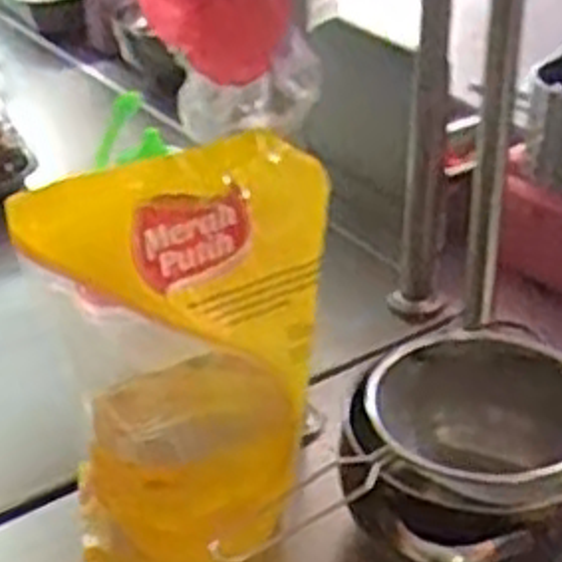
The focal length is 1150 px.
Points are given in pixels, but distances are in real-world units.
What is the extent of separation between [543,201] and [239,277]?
16.52 inches

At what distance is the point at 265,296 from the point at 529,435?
23.1 centimetres

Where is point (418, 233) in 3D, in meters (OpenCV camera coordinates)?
(0.120, -0.042, 1.021)

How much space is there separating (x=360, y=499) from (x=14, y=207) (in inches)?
10.51

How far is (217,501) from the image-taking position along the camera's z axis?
2.435ft

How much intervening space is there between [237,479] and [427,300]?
36.6 centimetres

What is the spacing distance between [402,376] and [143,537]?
0.688 feet

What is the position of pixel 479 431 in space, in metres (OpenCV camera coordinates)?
(0.138, 0.105, 0.810)

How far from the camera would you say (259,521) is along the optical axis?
2.459ft

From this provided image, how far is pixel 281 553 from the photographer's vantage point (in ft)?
2.685

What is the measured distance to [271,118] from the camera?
2.530 feet

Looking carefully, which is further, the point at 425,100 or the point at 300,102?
the point at 425,100

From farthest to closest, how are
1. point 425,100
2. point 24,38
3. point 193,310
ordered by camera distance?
point 24,38, point 425,100, point 193,310

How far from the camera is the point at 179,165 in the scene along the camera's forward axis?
669 millimetres

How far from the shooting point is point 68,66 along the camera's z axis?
1.577m

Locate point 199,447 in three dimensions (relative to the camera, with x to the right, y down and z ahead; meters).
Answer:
(-0.052, 0.107, 0.734)

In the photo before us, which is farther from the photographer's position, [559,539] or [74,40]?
[74,40]

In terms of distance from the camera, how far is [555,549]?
0.722 metres

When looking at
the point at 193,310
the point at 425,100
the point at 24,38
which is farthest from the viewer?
the point at 24,38

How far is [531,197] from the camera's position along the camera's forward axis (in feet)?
3.346

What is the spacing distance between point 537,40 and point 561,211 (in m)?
0.695

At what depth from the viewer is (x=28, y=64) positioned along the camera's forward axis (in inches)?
64.49

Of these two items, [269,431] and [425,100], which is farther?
[425,100]
